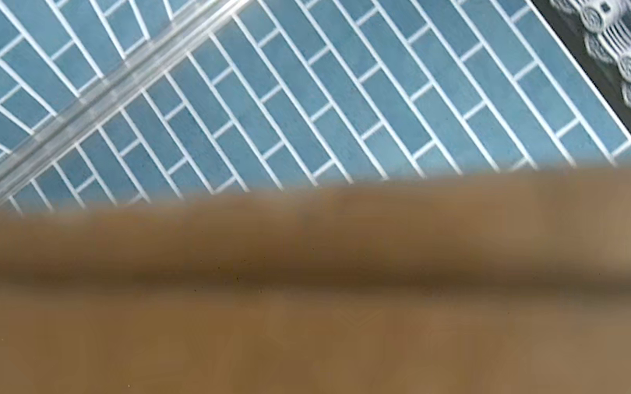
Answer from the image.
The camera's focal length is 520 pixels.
the spot at (341, 69) observed depth	808 mm
estimated depth of the spot at (597, 136)	813 mm
the spot at (374, 93) camera distance	804 mm
depth to the spot at (52, 101)	707 mm
distance from camera to the spot at (72, 103)	739 mm
dist the spot at (341, 69) to the spot at (357, 135)	90 mm
